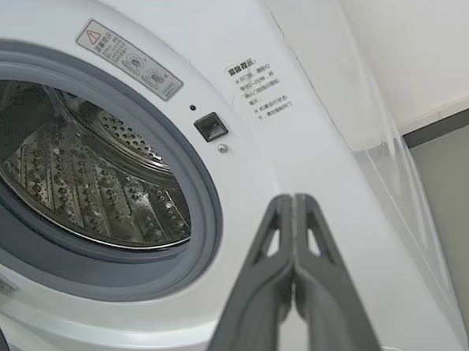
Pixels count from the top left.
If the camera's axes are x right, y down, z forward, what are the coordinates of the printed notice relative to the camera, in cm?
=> -2.5, -8.1, 28.6
